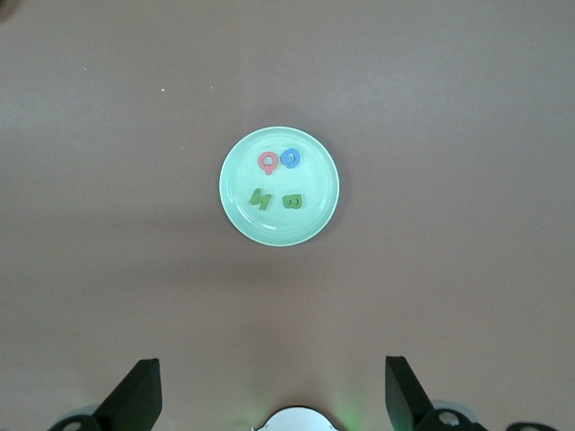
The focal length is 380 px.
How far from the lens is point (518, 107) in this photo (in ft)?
1.99

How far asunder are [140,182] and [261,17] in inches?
13.46

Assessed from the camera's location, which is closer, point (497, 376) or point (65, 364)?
point (497, 376)

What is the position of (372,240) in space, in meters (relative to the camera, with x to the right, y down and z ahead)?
(0.148, 0.043, 0.662)

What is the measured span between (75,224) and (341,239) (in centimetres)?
48.0

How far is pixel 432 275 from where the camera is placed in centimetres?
66.5

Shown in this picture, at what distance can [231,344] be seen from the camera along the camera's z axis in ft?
2.35

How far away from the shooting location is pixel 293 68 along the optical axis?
62.3cm

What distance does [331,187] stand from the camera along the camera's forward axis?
63.6 cm

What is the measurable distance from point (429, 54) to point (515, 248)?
0.36 metres

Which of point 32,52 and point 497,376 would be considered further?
point 497,376

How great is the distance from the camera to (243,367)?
0.72 m

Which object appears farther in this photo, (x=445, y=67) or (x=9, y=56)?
(x=9, y=56)

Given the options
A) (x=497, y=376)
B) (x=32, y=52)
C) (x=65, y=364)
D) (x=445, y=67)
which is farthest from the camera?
(x=65, y=364)

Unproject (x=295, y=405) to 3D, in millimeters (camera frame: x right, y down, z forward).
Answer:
(15, 371, 730)

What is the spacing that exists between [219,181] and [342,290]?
0.29 meters

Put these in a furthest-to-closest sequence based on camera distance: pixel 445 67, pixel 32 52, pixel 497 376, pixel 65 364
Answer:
pixel 65 364, pixel 497 376, pixel 32 52, pixel 445 67

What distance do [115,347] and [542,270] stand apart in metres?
0.80

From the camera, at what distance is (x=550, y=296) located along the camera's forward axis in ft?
2.15

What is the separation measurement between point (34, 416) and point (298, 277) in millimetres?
623

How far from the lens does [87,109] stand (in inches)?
25.91

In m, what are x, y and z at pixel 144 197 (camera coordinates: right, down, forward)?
(-0.251, -0.031, 0.677)

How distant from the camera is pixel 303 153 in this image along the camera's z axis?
2.098 ft
